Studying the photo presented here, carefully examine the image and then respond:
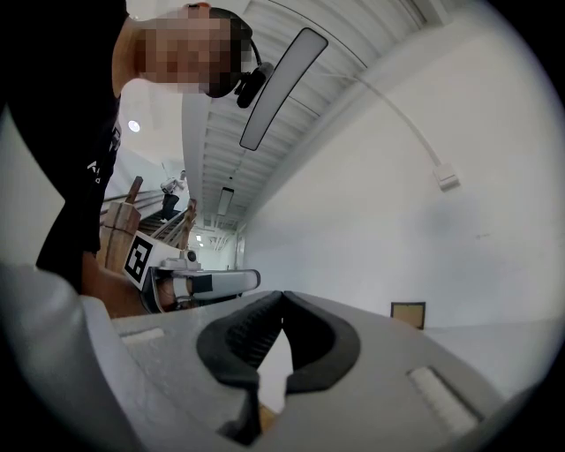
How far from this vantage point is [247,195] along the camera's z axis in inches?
129.47

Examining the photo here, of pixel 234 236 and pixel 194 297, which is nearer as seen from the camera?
pixel 194 297

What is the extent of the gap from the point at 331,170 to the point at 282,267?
1.127 metres

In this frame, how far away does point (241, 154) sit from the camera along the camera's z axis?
6.756 ft

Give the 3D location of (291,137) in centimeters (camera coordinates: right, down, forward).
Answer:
(12.3, -127.5, 173.0)

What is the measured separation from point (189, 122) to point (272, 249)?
2.004 m

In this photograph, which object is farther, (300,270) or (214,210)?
(214,210)

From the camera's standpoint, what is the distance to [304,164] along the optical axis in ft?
4.887

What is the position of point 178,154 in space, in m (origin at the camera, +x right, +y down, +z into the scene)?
(-2.800, -1.889, 2.753)

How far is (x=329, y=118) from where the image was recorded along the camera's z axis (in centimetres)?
118.9

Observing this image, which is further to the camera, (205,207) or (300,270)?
(205,207)

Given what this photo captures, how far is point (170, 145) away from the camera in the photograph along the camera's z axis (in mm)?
2458

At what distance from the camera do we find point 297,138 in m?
1.741

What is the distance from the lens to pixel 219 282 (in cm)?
13.3

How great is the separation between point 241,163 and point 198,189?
1259 mm

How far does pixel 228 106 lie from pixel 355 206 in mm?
1843

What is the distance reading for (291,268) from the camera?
4.225 ft
